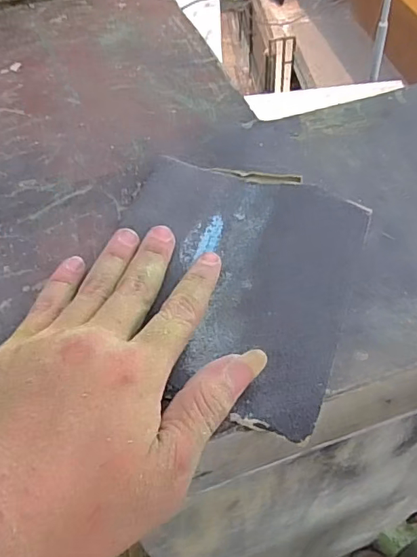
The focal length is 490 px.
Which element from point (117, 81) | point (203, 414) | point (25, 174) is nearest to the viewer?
point (203, 414)

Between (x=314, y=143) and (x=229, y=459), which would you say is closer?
(x=229, y=459)

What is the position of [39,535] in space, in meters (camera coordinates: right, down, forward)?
(-0.051, 0.078, 0.150)

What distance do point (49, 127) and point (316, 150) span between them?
0.185 m

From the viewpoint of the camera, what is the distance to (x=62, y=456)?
0.163m

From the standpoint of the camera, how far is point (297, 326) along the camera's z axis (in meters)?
0.232

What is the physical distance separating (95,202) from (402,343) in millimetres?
190

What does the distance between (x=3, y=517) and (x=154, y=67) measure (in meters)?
0.345

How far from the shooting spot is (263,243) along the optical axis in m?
0.264

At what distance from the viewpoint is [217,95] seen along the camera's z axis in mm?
368

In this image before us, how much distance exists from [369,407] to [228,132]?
0.199 m

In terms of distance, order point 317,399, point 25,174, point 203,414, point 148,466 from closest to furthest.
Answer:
point 148,466, point 203,414, point 317,399, point 25,174

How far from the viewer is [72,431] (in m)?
0.169

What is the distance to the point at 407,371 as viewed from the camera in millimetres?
220

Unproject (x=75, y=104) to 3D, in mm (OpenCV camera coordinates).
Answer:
(-97, -128, 365)

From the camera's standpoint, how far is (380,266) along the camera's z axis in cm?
25.6

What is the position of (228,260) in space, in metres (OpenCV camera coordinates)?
(0.010, -0.009, 0.260)

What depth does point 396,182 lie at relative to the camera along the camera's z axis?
296mm

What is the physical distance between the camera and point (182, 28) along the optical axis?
0.437 m

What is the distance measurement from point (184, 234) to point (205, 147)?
0.081 m

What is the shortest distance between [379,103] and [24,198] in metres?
0.251

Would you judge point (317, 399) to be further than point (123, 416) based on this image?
Yes

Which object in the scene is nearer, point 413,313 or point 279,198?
point 413,313
